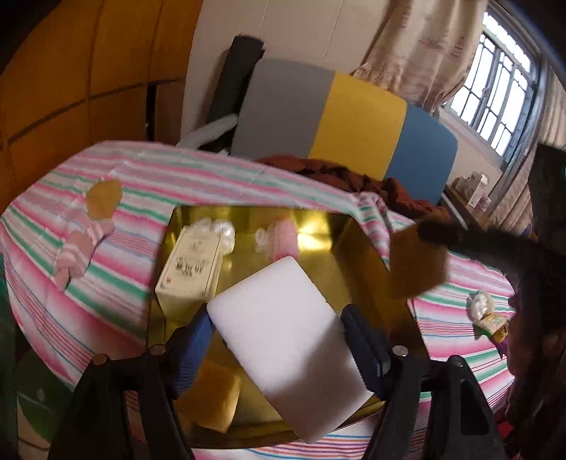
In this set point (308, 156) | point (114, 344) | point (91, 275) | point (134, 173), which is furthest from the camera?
point (308, 156)

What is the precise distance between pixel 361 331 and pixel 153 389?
87 mm

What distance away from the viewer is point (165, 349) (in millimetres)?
72

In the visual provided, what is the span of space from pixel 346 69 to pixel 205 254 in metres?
1.25

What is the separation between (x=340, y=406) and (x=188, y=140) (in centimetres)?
76.1

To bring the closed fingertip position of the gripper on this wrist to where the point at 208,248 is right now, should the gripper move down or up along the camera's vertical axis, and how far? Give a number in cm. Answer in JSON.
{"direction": "up", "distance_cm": 3.4}

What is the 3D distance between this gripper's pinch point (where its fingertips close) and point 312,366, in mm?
46

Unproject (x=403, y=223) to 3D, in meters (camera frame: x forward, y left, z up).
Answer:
(0.497, -0.325, 0.062)

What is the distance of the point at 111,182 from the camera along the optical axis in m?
0.30

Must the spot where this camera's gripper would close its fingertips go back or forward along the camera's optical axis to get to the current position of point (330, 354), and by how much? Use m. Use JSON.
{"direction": "back", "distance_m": 0.032}

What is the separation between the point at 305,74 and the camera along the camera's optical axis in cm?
77.6

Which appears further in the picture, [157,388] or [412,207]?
[412,207]

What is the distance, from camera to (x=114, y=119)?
62.9cm

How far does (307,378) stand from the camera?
0.303 ft

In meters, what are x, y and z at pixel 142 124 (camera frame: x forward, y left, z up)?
(0.837, 0.707, 0.640)

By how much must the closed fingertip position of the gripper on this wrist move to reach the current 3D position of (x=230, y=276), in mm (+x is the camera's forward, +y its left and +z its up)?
(142, 60, -2)

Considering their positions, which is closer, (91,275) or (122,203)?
(91,275)

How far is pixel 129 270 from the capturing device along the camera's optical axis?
0.24 meters

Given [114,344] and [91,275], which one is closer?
[114,344]

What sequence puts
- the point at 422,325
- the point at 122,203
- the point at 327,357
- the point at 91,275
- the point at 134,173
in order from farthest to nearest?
the point at 134,173
the point at 122,203
the point at 422,325
the point at 91,275
the point at 327,357

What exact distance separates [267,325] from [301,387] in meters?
0.04

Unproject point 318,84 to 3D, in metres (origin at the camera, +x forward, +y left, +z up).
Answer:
(0.788, -0.187, 0.748)

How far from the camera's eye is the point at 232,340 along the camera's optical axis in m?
0.10

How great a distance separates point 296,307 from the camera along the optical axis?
11.1cm

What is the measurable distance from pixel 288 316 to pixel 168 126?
1413 millimetres

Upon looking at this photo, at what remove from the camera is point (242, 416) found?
158 mm

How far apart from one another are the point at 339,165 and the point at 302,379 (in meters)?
0.73
